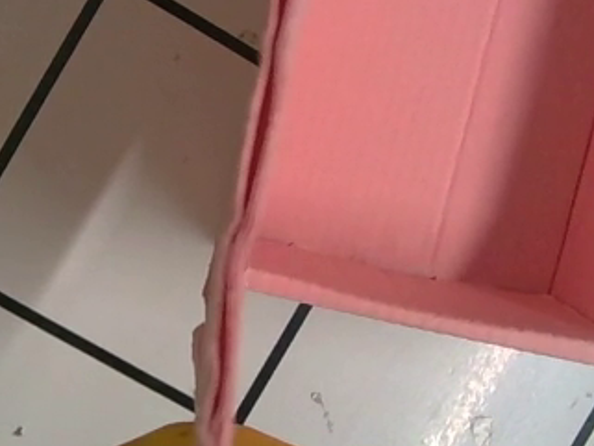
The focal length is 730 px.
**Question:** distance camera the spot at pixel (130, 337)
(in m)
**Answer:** 0.216 metres

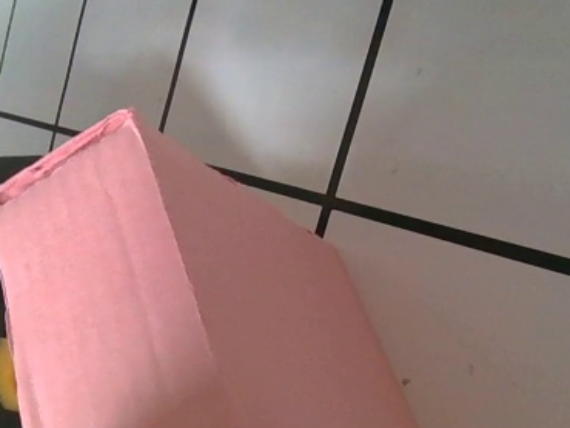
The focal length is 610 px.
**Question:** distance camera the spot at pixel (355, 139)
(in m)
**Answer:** 0.200 metres

